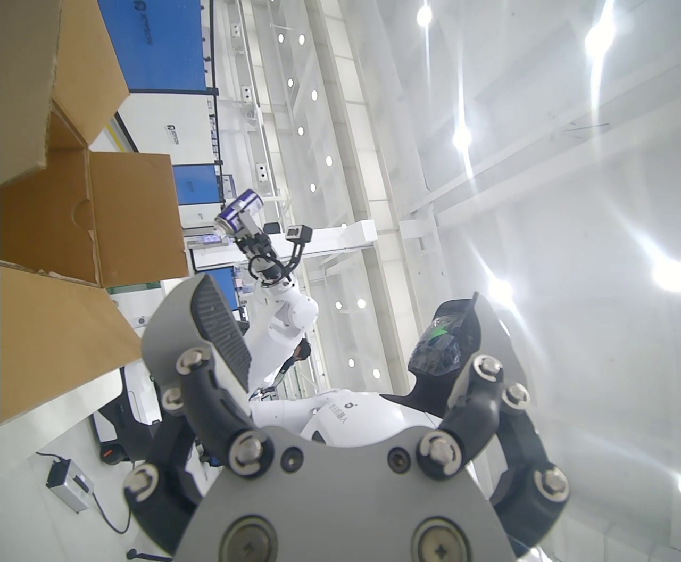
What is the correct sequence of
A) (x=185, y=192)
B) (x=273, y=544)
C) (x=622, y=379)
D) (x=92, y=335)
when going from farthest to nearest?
1. (x=185, y=192)
2. (x=622, y=379)
3. (x=92, y=335)
4. (x=273, y=544)

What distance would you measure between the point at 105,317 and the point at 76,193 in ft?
0.724

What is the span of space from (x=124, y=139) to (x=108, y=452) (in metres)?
3.324

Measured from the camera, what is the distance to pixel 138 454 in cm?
146.0

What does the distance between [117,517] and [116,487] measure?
0.566 ft

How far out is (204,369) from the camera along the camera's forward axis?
7.5 centimetres

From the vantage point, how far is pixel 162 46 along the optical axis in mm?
1953

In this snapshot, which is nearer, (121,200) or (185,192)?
(121,200)

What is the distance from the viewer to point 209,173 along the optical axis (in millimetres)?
3880

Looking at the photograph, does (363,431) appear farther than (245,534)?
Yes

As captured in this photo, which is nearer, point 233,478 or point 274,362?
point 233,478

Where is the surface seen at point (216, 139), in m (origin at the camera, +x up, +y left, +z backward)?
(1.835, 1.707, -3.210)

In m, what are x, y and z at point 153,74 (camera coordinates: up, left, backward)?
(1.914, 1.808, -2.179)

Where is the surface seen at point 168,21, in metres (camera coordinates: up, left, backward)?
(2.018, 1.400, -1.773)

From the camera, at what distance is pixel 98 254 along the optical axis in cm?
37.8

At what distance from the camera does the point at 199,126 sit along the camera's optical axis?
292.5 cm

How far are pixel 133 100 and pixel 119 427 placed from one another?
9.835 feet

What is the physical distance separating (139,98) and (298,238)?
322.9cm

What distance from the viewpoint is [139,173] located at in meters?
0.420

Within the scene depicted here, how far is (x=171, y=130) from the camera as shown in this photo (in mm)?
2900

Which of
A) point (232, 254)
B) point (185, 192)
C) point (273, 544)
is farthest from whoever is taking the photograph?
point (232, 254)

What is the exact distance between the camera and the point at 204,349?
8.0 centimetres

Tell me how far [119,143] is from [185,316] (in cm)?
403.9
